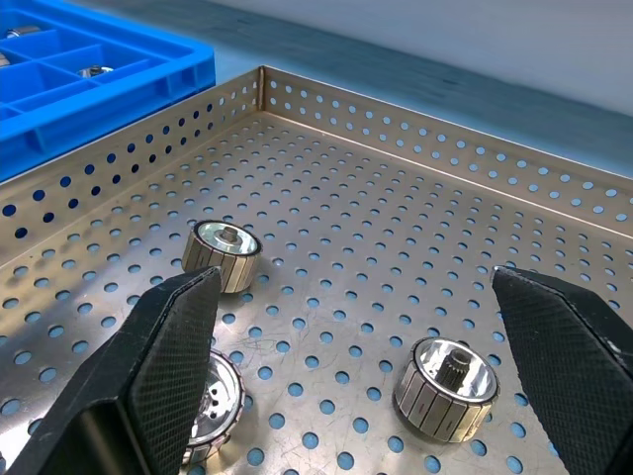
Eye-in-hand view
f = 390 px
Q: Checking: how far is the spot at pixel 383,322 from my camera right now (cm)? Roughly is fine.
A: It's roughly 20 centimeters from the lens.
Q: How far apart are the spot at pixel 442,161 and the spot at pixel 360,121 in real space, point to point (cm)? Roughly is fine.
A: Best guess: 7 centimeters.
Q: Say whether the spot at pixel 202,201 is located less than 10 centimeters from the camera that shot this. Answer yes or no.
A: No.
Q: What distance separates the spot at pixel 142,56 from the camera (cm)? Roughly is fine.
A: 31 centimeters.
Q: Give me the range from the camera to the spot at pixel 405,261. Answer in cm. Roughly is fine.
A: I'd say 23 centimeters.
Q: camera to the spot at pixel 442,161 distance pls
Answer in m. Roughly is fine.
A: Around 0.31 meters.
